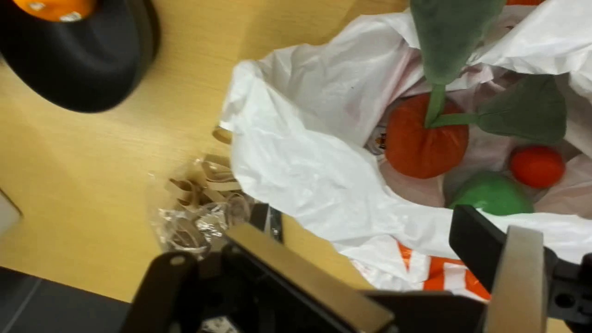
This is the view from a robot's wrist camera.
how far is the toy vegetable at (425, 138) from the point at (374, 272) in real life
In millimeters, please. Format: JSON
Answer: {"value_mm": 202}
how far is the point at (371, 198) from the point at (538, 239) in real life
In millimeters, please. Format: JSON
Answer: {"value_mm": 175}
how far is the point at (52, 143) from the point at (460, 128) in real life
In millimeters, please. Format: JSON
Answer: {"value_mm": 542}
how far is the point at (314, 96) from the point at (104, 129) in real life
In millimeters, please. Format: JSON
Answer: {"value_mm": 297}
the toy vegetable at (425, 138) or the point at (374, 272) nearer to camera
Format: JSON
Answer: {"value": "toy vegetable at (425, 138)"}
